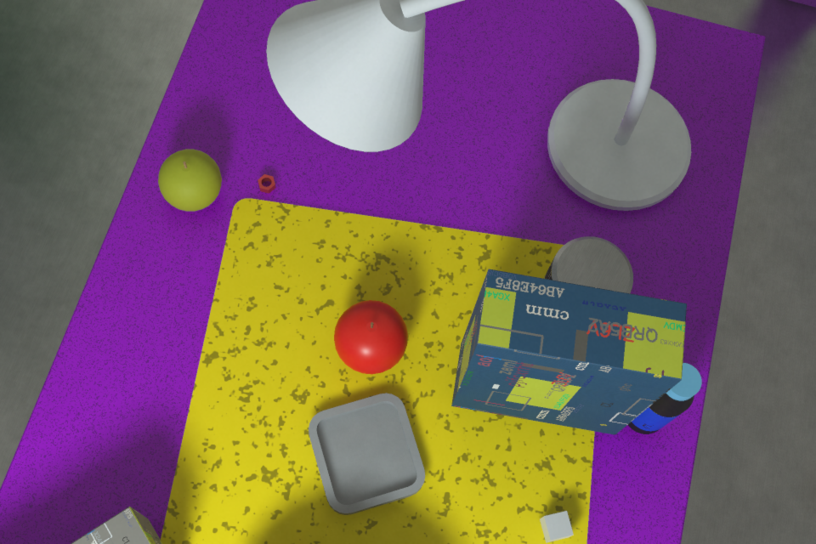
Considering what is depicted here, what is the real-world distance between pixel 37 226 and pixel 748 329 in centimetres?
130.3

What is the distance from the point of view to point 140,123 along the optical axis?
1.920 m

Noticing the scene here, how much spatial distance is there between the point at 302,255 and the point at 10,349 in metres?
0.954

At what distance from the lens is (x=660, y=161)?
1.052 m

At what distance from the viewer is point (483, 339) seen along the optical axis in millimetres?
773

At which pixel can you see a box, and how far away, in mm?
(568,353), 773 mm

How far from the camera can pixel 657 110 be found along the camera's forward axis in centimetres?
107.4

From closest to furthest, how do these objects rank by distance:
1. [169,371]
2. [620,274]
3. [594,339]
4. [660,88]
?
1. [594,339]
2. [620,274]
3. [169,371]
4. [660,88]

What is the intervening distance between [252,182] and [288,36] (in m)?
0.275

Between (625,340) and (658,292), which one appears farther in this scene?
(658,292)

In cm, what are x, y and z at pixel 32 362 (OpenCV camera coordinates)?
(-64.7, 15.6, 174.5)

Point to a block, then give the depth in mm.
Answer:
[556,526], 908 mm

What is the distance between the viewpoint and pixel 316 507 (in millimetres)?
923

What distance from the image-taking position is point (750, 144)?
1.980m

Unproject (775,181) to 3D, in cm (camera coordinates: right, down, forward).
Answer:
(70.9, -17.5, 195.4)

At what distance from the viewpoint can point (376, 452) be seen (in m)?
0.941

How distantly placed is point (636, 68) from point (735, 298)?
2.860 feet

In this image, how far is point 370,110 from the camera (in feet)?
2.566

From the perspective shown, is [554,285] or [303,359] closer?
[554,285]
